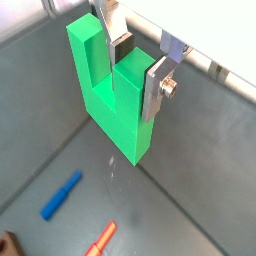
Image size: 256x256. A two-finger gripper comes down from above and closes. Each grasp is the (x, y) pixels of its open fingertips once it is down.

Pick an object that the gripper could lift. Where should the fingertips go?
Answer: [[59, 187], [69, 202]]

